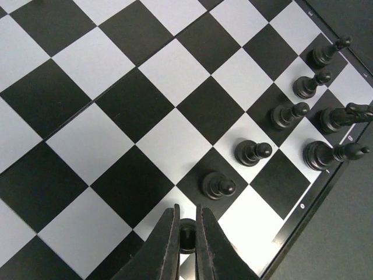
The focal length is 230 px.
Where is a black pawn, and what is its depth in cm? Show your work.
Pixel: (186, 234)
Edge pixels: (187, 219), (187, 253)
Size in pixels = 253 - 219 = 34 px
Real size ≈ 1.5 cm
Depth = focal length * real size / size in pixels = 230 * 1.5 / 34 = 10.1 cm
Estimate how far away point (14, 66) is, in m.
0.12
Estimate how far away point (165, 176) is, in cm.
12.5
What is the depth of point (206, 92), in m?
0.14
